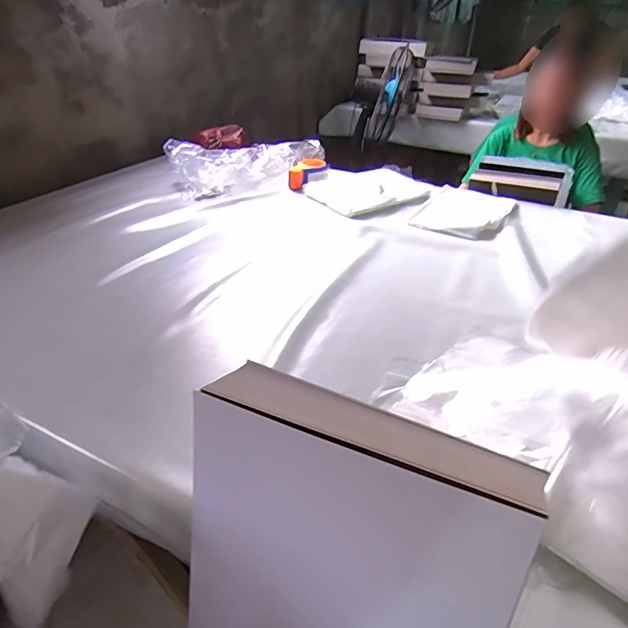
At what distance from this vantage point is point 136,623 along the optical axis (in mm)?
1022

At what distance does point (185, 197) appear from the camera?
1.23 m

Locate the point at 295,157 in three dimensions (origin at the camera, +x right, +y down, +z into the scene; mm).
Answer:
(-58, -495, 1364)

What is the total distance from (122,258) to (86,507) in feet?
2.21

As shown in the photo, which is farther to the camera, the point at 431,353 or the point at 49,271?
the point at 49,271

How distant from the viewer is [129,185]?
4.175 ft

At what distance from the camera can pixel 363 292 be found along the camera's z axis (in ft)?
2.80

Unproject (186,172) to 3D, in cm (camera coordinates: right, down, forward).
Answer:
(-37.2, -41.2, 125.7)

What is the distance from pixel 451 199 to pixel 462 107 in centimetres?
133.2

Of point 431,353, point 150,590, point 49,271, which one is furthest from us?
point 150,590

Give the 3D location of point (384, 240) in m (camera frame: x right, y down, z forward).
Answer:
(0.167, -0.174, 1.030)

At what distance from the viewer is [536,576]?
1.402ft

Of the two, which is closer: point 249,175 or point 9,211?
point 9,211

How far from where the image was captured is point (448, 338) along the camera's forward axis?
739mm

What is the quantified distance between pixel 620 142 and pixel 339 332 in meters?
2.00

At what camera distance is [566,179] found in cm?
127.6

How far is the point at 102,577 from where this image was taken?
1.12 meters

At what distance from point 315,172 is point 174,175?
417 millimetres

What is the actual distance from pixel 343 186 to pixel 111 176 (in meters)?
0.71

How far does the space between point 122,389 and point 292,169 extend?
886 millimetres

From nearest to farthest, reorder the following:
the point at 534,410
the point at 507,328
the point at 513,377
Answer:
the point at 534,410 → the point at 513,377 → the point at 507,328

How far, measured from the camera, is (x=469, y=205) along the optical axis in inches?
46.02

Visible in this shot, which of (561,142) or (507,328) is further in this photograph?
(561,142)
